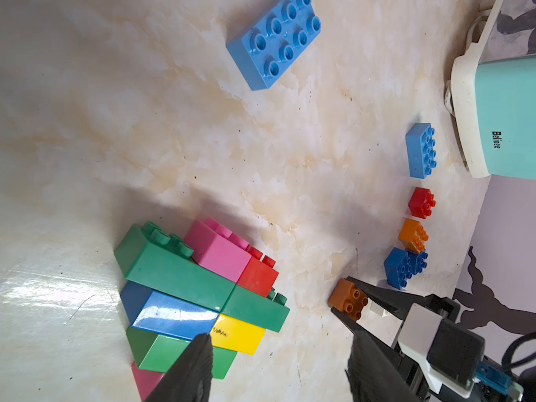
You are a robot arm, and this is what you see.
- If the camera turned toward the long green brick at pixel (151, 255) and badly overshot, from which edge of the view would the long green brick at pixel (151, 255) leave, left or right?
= right
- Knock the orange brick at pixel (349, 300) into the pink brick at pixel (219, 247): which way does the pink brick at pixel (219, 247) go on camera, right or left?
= left
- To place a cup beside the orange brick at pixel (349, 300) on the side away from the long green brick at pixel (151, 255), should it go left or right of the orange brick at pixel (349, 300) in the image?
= right
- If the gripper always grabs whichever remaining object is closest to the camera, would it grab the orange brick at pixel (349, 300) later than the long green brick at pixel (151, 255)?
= yes
